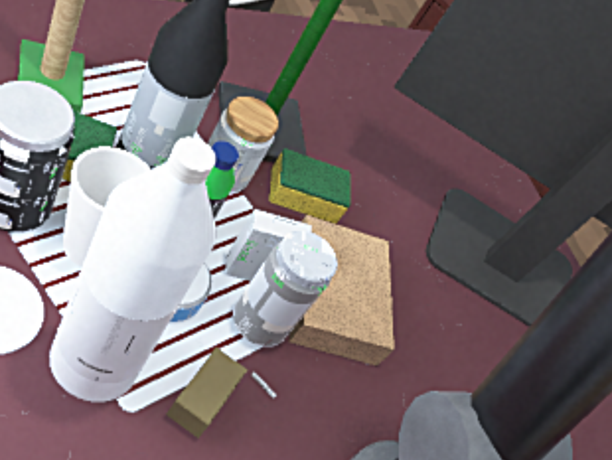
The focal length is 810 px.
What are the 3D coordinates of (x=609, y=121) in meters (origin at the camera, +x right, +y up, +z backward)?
(0.351, 0.124, -0.974)

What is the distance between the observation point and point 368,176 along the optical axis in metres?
1.147

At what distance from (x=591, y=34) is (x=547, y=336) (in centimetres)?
44.1

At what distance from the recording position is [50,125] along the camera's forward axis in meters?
0.762

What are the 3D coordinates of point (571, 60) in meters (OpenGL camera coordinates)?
(0.297, 0.188, -0.944)

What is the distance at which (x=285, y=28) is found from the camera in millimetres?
1273

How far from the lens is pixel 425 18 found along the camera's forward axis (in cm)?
229.2

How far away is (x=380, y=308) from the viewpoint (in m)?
0.946

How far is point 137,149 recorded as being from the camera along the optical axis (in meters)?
0.912

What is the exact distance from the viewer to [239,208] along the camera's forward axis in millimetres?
1001

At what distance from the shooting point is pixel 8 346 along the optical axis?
0.758 meters

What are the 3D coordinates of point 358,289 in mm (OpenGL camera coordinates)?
(61, -70, -950)

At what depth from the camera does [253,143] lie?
37.30 inches

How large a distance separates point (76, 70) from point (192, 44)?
0.253 m
